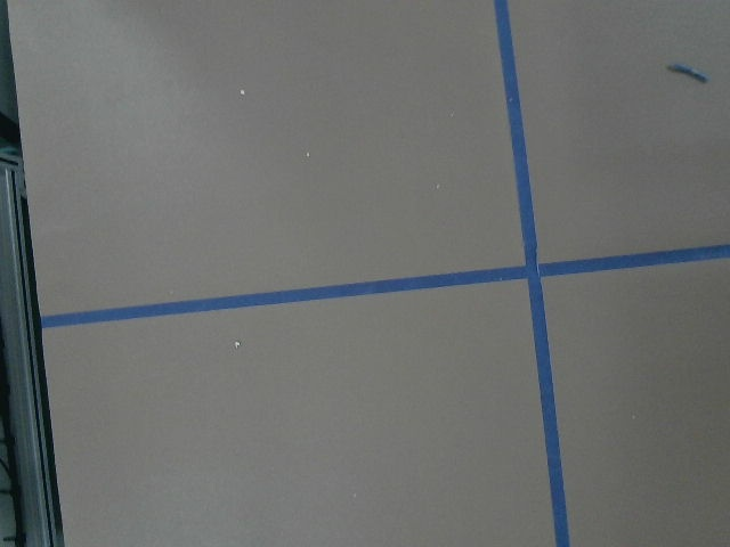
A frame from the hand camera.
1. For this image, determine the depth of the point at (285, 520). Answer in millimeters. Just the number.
420
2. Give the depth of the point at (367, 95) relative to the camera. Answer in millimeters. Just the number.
412
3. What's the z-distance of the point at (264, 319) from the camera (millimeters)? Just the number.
421
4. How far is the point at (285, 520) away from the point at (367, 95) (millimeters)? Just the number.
341
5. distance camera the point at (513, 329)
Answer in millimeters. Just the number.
402
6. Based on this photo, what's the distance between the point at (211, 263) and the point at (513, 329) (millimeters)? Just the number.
243
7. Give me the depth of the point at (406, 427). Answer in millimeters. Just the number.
410
